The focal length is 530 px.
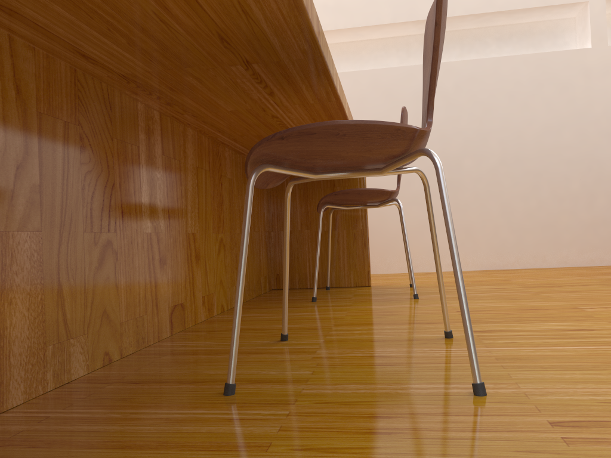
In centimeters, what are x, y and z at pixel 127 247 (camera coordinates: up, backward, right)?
(-4, -113, -38)

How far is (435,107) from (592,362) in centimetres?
239

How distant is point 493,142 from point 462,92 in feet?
1.11

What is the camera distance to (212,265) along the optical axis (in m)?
1.65

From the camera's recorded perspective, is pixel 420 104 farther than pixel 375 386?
Yes

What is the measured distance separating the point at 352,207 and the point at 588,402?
1434 millimetres

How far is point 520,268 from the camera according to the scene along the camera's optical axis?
2.98 metres

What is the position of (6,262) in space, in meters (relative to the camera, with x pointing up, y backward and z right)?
(-0.05, -0.77, -0.44)

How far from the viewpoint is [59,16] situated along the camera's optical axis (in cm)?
75

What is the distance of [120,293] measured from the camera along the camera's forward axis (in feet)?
3.56

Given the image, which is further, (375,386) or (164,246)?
(164,246)

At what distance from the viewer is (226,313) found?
5.55 ft

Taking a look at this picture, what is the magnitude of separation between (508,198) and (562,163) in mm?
345

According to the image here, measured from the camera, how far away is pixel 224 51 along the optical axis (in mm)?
918

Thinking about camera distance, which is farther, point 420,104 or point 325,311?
point 420,104

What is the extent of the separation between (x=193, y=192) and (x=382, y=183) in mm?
1773

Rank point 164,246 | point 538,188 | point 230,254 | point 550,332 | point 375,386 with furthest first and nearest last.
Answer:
1. point 538,188
2. point 230,254
3. point 164,246
4. point 550,332
5. point 375,386

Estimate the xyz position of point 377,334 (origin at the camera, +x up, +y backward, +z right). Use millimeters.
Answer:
(-241, -1210, 164)

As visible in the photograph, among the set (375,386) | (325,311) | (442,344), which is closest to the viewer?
(375,386)

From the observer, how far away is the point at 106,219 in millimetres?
1048

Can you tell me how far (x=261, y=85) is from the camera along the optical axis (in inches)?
44.5

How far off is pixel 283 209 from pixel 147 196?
122 cm

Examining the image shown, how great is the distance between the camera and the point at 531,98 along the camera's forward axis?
2.98 metres
